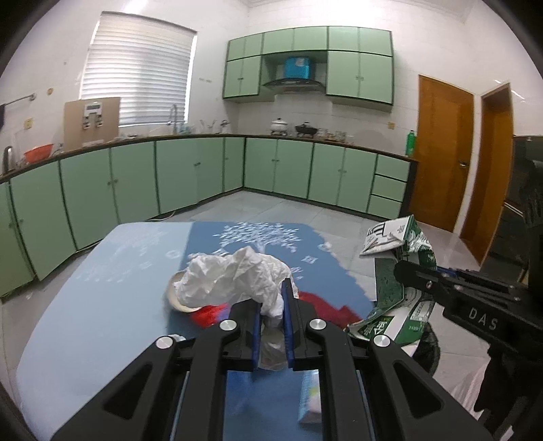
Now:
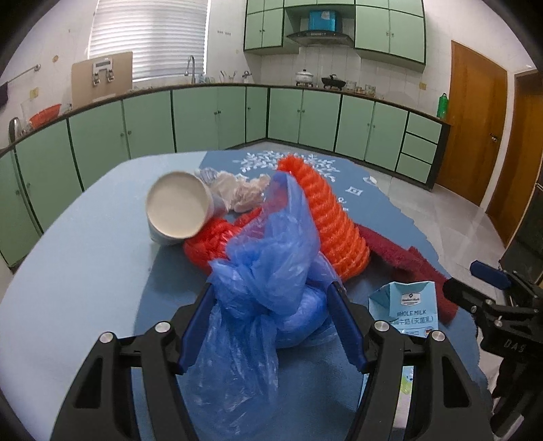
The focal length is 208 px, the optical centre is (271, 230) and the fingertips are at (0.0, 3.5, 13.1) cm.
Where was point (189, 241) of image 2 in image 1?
[195, 311]
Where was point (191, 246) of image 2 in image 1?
[196, 314]
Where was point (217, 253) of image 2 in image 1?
[214, 320]
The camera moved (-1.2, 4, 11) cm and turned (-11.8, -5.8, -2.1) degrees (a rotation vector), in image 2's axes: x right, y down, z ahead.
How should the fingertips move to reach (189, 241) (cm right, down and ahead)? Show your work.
Same point in image 1: (195, 311)
Lens distortion: too large to triangulate
Depth by eye ≈ 14.6 cm
Right of the camera ≈ -6.1 cm
Down from the camera ≈ 0.8 cm
Offset = (right, down, depth) - fingertips = (-6.1, 0.8, 14.6) - (0.0, 3.5, 13.1) = (-6.1, -2.7, 1.5) cm
If I closed now, would that point be between the fingertips? no
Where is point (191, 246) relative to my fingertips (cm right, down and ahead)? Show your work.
Same point in image 1: (196, 314)
Lens distortion: too large to triangulate
Depth by eye ≈ 14.5 cm
Right of the camera ≈ -5.9 cm
Down from the camera ≈ 1.2 cm
Offset = (right, down, depth) - fingertips = (-5.9, 1.2, 14.5) - (0.0, 3.5, 13.1) = (-5.9, -2.3, 1.4) cm
If I closed now, would that point be between the fingertips? no
